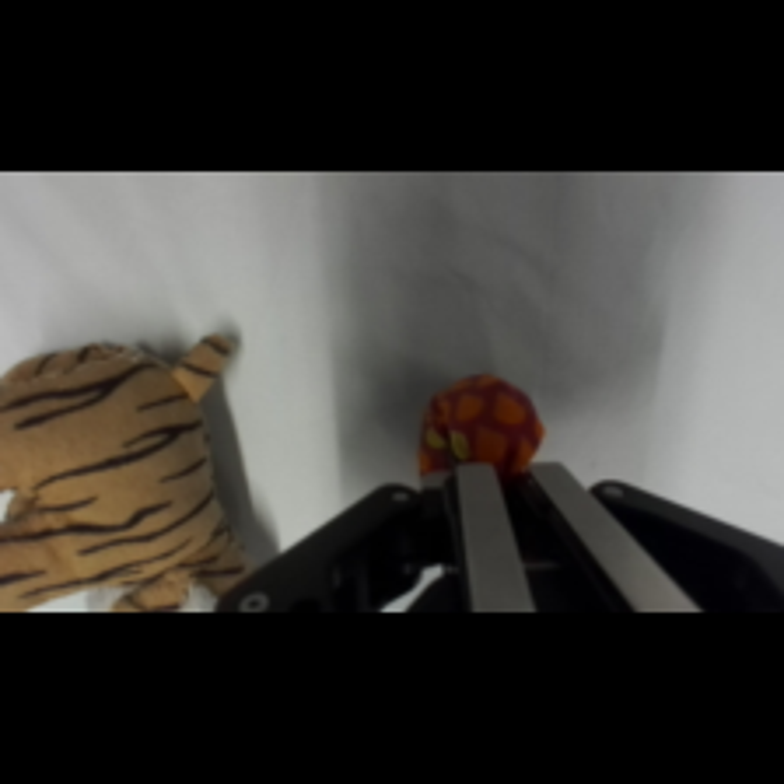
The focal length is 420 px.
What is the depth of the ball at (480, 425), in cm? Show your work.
Real size ≈ 3.8 cm
Edges: (421, 425), (540, 425)
Size in pixels = 540 - 421 = 119 px
Depth = focal length · real size / size in pixels = 420 · 3.8 / 119 = 13.4 cm
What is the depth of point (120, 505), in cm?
12.7
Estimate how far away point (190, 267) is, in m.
0.157
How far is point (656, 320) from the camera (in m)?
0.159
